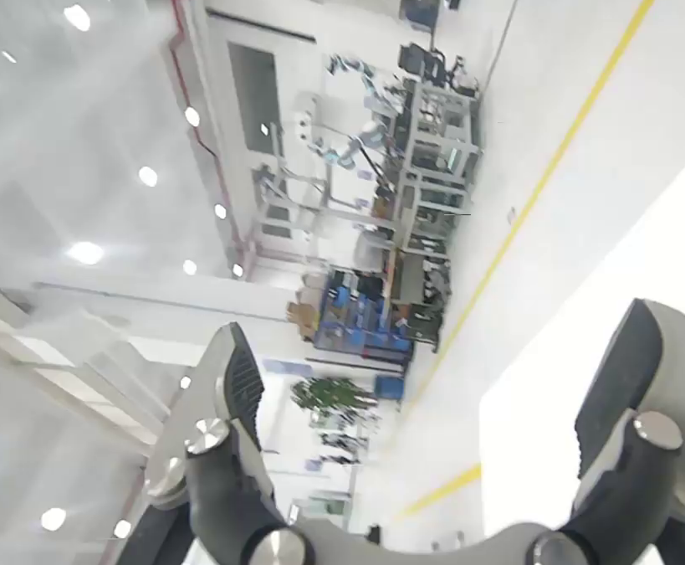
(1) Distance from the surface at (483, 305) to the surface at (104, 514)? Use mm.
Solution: Just about 6097mm.
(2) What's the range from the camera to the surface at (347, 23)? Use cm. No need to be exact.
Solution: I'd estimate 483cm.
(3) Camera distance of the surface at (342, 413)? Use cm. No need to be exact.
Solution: Somewhere near 526cm.
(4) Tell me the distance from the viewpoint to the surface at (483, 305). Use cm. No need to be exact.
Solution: Maybe 275cm.
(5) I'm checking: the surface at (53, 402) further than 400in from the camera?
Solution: no
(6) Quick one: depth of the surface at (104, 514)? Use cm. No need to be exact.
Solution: It's 587cm away.
